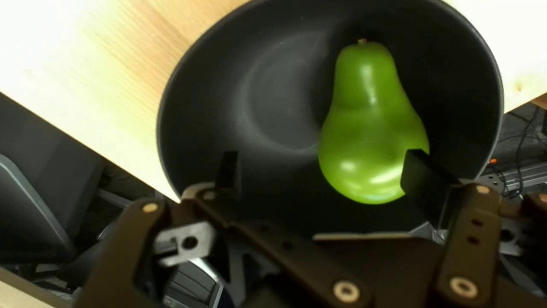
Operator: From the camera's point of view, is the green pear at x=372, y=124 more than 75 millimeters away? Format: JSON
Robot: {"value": true}
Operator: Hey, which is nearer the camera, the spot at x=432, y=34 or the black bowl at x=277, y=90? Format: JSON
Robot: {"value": "spot at x=432, y=34"}
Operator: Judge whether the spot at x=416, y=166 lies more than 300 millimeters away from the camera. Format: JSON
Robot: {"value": false}
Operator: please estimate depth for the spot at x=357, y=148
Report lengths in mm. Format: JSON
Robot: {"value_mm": 173}
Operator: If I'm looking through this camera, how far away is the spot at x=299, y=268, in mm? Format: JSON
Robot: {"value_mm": 74}
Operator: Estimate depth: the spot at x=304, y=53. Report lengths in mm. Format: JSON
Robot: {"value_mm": 189}
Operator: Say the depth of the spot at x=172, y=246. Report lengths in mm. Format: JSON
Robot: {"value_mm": 103}
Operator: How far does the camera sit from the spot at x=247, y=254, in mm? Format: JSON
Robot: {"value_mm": 89}
